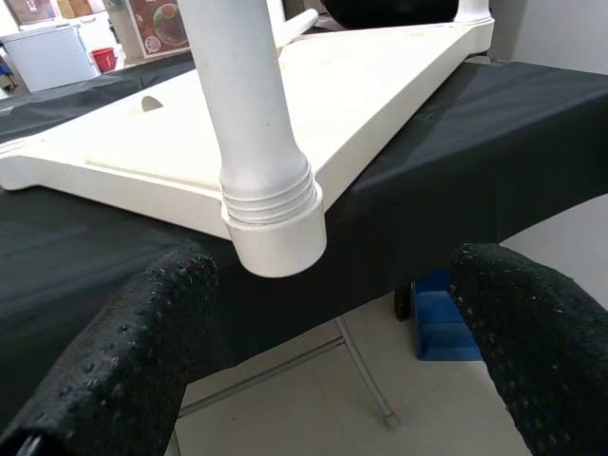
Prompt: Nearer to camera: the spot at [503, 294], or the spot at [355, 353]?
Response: The spot at [503, 294], by the look of it.

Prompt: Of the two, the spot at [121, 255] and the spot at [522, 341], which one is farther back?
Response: The spot at [121, 255].

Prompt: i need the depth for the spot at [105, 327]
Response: It's 6.4 cm away.

